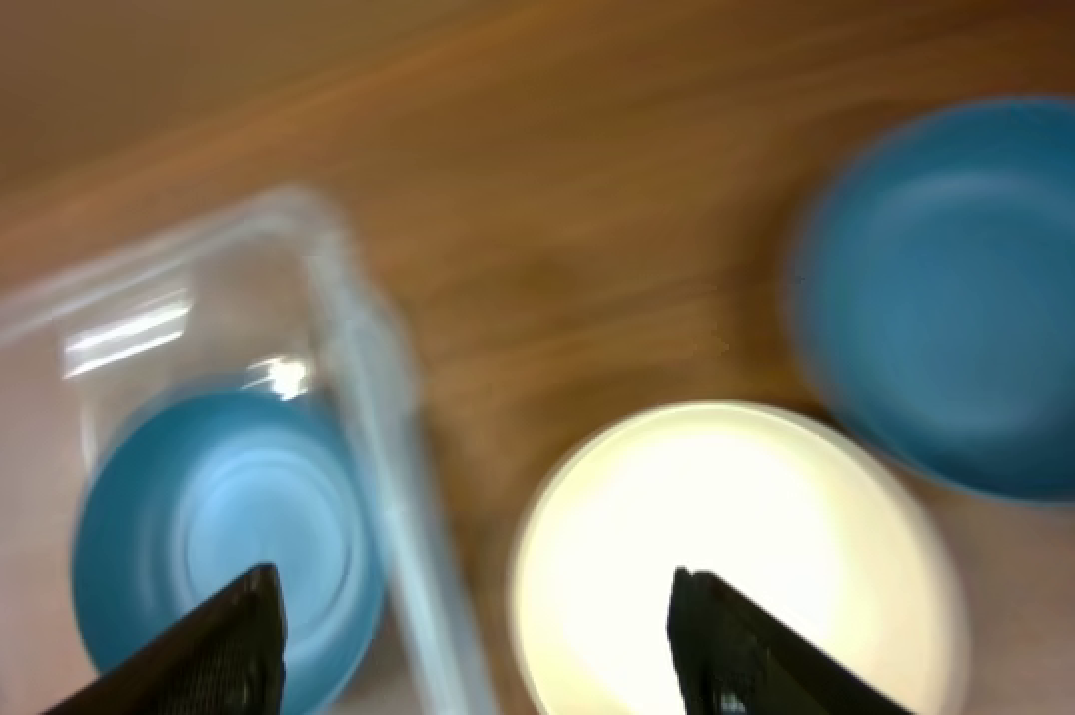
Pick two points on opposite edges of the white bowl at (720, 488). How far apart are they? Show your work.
Physical span: about 22.8 cm
Edges: (514, 560), (948, 560)
Span in pixels = 948 - 514 = 434 px
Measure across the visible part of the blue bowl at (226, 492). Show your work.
Physical span: about 18.4 cm
Edges: (86, 505), (382, 581)
Span in pixels = sqrt((382 - 86)^2 + (581 - 505)^2) = 306 px
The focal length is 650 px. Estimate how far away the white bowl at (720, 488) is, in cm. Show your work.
Depth = focal length * physical span / span in pixels = 650 * 22.8 / 434 = 34.1 cm
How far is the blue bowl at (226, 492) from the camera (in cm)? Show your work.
Depth = focal length * physical span / span in pixels = 650 * 18.4 / 306 = 39.1 cm
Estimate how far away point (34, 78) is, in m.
0.401
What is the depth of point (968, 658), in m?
0.328
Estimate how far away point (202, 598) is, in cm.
39.4
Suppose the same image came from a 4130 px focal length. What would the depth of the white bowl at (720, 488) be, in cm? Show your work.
Depth = focal length * physical span / span in pixels = 4130 * 22.8 / 434 = 217.0 cm
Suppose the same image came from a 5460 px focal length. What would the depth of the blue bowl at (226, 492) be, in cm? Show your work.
Depth = focal length * physical span / span in pixels = 5460 * 18.4 / 306 = 328.3 cm
